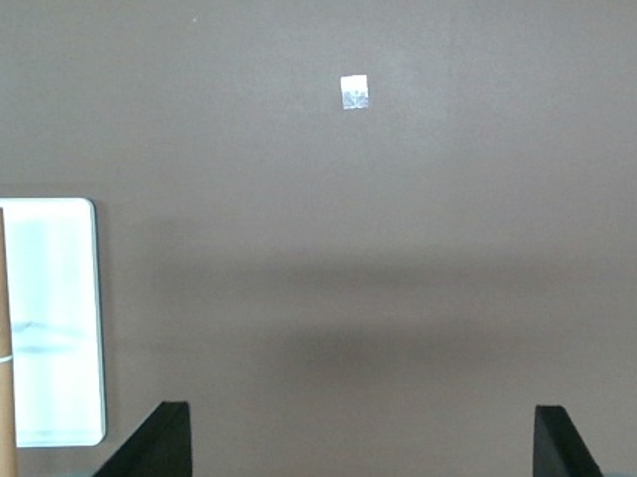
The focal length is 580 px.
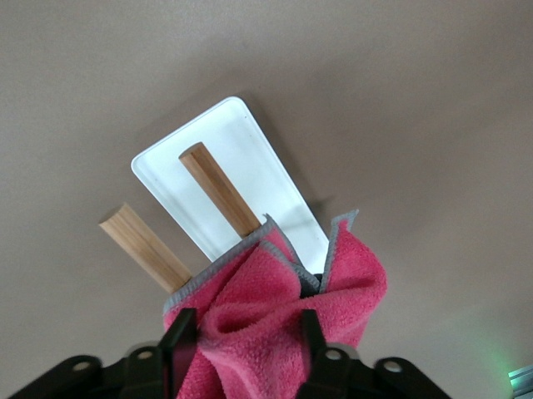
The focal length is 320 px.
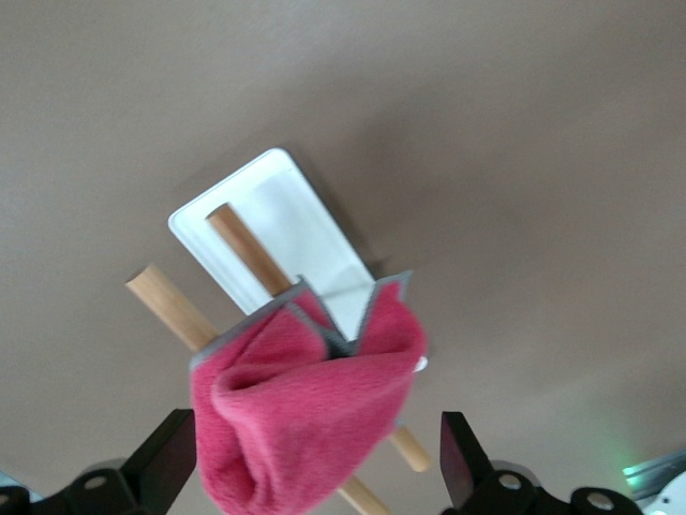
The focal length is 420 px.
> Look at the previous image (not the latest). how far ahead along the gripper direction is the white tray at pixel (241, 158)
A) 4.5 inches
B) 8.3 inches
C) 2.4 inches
A) 4.5 inches
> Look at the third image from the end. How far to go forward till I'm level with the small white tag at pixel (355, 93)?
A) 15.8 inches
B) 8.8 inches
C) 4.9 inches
A) 15.8 inches
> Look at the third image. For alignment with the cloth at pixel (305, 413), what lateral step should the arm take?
0.4 inches to the left
